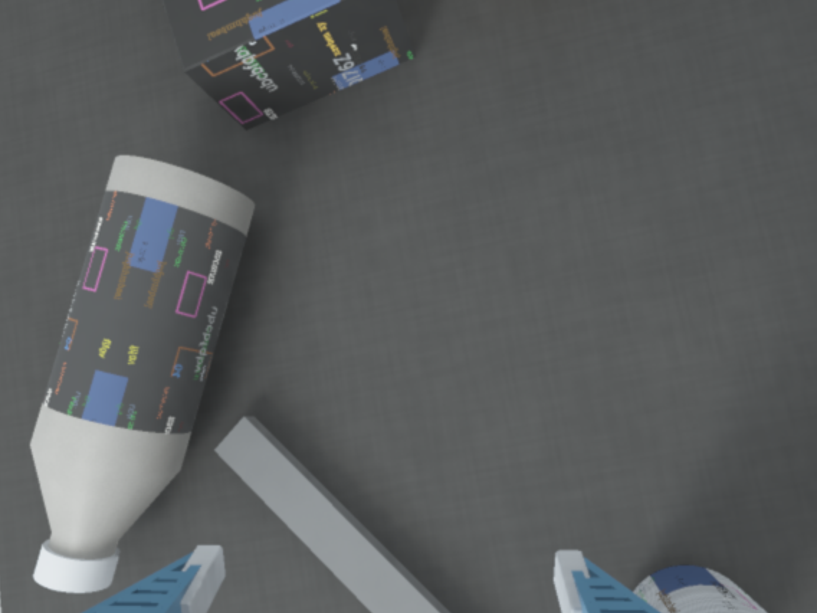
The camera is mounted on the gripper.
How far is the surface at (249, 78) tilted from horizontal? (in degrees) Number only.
90
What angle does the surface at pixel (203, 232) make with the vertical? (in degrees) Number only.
34
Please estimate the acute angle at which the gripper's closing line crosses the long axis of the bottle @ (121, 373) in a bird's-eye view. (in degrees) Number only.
76
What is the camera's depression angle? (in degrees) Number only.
75
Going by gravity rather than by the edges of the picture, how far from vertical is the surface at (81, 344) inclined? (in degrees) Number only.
80
